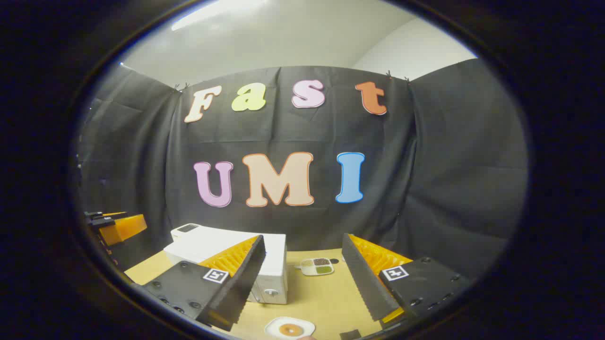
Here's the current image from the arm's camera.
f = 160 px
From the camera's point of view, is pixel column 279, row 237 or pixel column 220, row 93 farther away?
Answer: pixel column 220, row 93
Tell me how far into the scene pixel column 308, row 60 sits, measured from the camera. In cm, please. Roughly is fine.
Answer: roughly 147 centimetres
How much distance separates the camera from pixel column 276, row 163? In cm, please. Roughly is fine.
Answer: roughly 73 centimetres
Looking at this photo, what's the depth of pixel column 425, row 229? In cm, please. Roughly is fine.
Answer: roughly 54 centimetres
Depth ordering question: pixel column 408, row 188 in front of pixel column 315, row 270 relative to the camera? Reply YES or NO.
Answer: NO
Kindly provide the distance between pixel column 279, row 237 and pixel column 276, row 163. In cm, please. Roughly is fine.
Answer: roughly 39 centimetres
